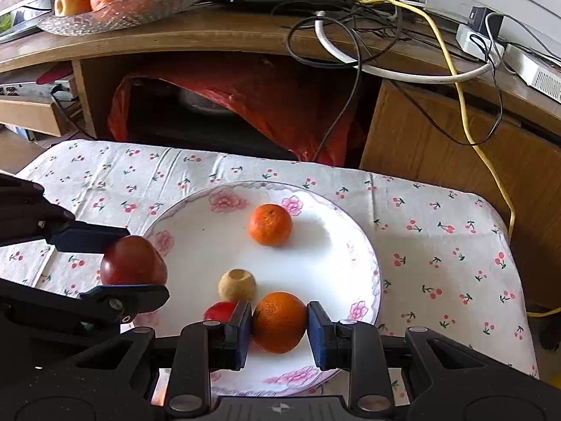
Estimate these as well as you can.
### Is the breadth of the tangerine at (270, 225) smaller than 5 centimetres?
yes

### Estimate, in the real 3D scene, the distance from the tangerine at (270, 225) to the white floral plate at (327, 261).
5.2 centimetres

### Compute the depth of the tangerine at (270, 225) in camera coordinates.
24.4 centimetres

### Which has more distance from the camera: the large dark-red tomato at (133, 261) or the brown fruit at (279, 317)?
the large dark-red tomato

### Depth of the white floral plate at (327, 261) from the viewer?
24.8 centimetres

